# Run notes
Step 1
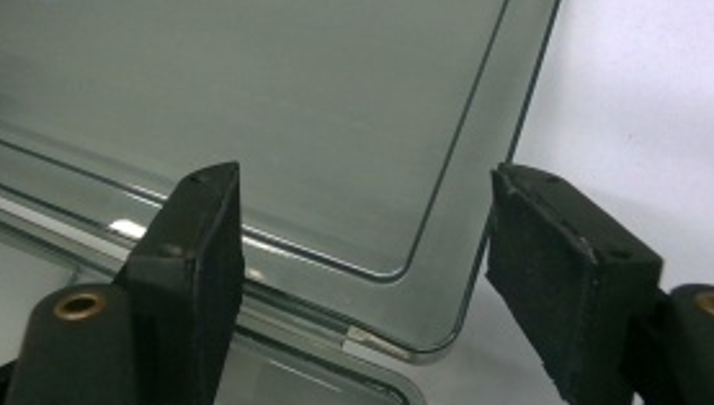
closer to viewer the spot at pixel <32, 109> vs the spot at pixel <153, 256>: spot at pixel <153, 256>
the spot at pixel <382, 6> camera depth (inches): 6.4
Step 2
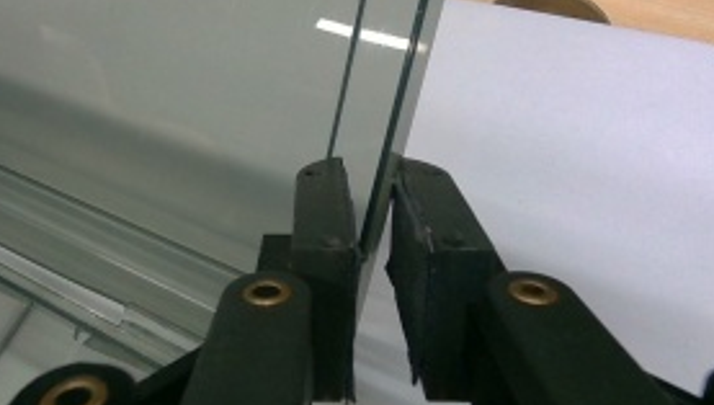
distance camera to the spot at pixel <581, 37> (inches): 7.5
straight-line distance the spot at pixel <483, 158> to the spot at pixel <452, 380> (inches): 4.1
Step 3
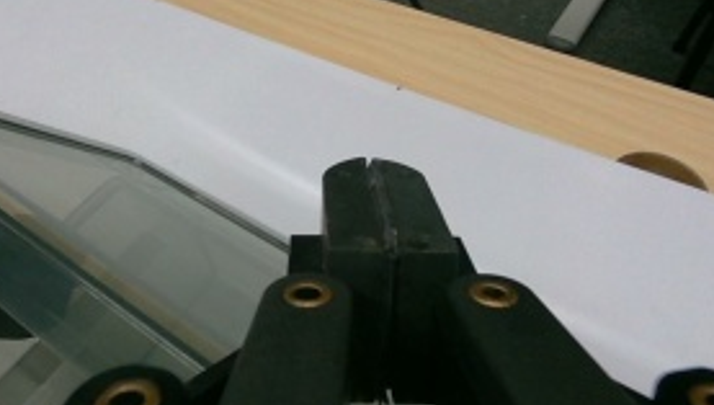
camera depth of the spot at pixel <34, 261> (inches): 3.5
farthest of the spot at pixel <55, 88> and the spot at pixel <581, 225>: spot at pixel <55, 88>
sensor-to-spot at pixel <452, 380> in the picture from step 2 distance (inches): 3.2
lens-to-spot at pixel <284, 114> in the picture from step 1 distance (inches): 6.0
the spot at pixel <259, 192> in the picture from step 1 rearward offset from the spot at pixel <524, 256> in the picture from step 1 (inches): 2.0
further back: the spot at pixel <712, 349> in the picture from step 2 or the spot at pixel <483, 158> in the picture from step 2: spot at pixel <483, 158> in the picture from step 2
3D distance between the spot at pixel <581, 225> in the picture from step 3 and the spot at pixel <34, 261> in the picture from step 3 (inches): 9.4
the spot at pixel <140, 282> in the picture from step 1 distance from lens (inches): 2.6
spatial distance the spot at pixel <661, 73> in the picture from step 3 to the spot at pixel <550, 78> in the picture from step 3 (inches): 42.6
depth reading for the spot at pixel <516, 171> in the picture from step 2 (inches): 6.7
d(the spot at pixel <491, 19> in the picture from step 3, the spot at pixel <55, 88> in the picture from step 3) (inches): 49.0
